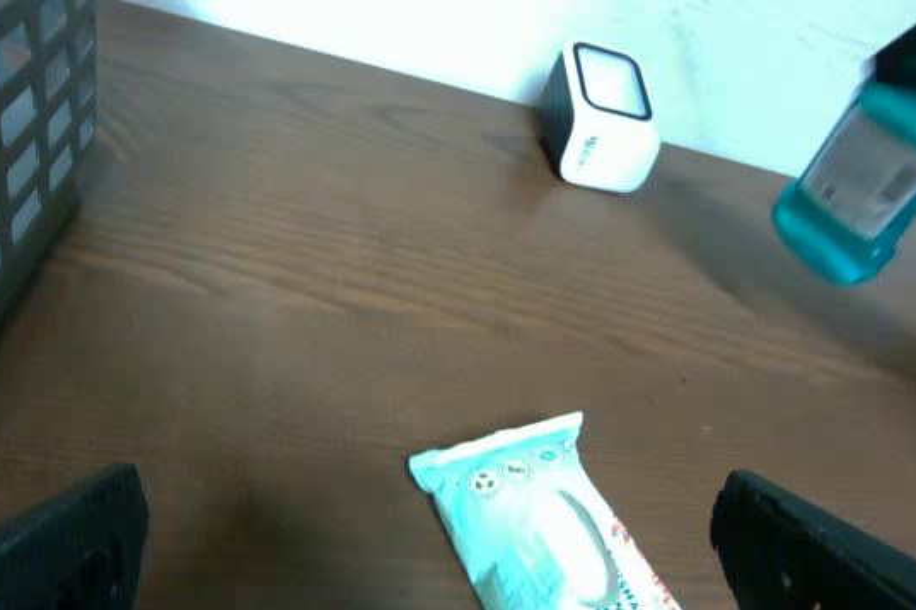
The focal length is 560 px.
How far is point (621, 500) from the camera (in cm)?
27.3
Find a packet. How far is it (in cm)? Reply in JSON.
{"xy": [551, 556], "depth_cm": 20.5}
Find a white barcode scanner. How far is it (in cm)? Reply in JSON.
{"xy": [601, 135], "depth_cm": 46.0}
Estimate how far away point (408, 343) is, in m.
0.304
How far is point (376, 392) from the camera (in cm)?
27.5
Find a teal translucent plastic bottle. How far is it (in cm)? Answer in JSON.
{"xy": [908, 135], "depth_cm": 28.2}
